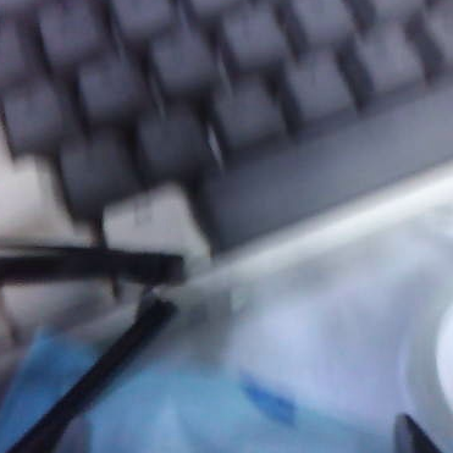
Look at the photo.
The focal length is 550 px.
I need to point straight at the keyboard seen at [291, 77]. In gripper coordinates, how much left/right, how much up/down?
Right by 0.009 m, up by 0.040 m.
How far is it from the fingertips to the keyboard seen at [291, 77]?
0.080 m.
